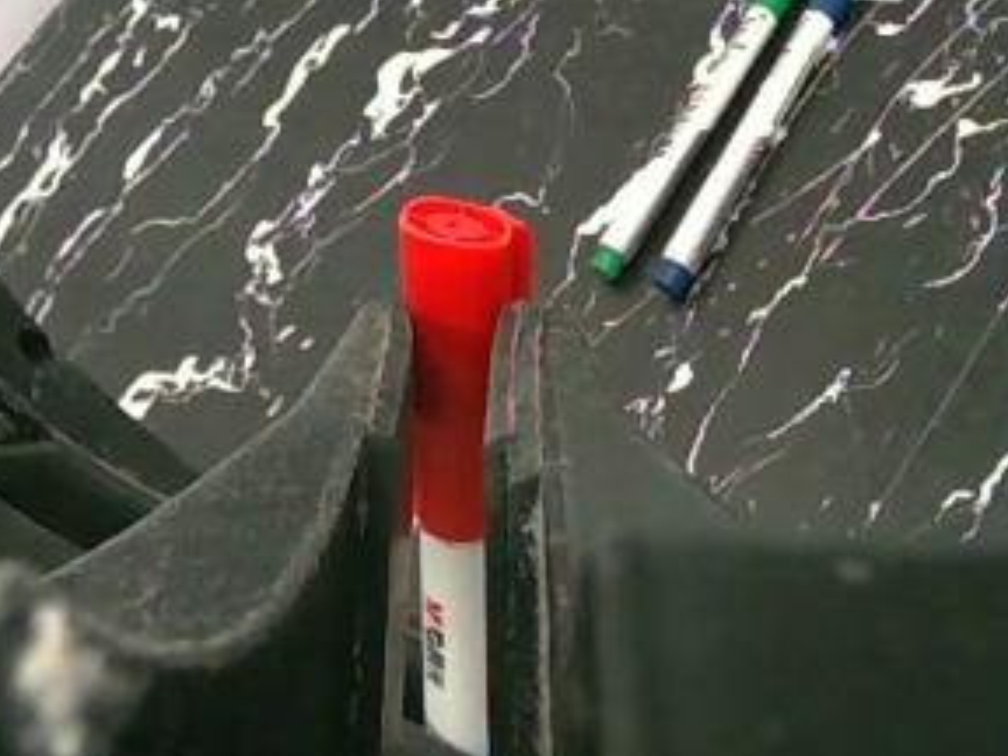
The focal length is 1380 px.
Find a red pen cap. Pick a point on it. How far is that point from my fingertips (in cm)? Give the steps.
Where the fingertips would meet: at (466, 333), depth ≈ 14.9 cm
Red pen cap: at (463, 253), depth ≈ 13.9 cm
Ahead = object depth − fingertip depth = 13.9 − 14.9 = -1.0 cm
Right of the fingertips ≈ 0.0 cm
Down from the fingertips ≈ -0.9 cm
Total distance = √(ahead² + right² + down²) = √((-1.0)² + 0.0² + (-0.9)²) = 1.3 cm
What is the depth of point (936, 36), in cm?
40.8
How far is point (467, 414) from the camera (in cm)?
14.4
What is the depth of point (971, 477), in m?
0.33
